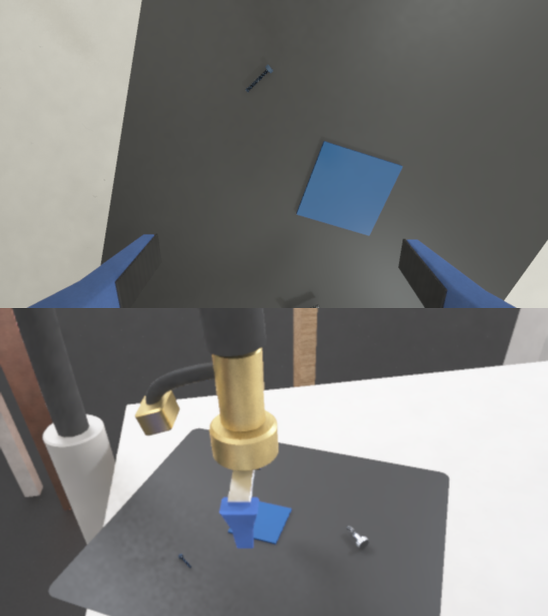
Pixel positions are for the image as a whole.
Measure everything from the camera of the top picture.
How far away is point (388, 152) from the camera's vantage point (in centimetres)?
18.0

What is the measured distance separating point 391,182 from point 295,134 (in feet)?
0.266

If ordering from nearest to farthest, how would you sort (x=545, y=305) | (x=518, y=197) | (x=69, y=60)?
(x=69, y=60)
(x=518, y=197)
(x=545, y=305)

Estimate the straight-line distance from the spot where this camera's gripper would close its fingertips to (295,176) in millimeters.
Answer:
80

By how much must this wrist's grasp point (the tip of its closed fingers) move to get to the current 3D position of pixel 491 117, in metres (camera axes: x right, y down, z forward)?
(0.150, -0.070, 0.060)

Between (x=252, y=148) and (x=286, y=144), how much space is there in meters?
0.025

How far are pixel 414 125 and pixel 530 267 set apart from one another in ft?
0.540

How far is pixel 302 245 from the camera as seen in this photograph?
0.202 meters

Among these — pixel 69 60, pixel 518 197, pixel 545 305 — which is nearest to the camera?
pixel 69 60

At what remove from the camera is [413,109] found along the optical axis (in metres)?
0.171

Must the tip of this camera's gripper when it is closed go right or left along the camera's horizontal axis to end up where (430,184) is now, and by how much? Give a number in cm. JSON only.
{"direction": "right", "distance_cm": 11.7}

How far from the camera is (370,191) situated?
18.5 cm

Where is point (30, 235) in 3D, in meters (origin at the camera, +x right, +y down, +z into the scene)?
(-0.204, 0.068, 0.205)

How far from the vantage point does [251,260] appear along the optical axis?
20.7 cm

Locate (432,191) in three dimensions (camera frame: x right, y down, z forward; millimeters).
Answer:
(122, 29, 187)

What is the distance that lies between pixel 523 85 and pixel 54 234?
37.1 centimetres

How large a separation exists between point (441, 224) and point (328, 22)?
17.5cm

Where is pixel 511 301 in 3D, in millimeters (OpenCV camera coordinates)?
(208, 129, 214)

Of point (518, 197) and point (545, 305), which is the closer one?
point (518, 197)

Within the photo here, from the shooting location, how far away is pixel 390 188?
184mm

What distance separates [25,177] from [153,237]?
0.164 metres

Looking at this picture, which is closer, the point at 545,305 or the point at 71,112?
the point at 71,112

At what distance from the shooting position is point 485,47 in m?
0.160

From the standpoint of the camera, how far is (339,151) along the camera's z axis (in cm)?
17.7

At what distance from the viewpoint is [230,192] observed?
0.625ft

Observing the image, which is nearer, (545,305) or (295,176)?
(295,176)

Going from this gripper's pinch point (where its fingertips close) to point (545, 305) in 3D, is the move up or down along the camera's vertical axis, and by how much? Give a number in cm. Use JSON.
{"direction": "down", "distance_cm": 8.9}
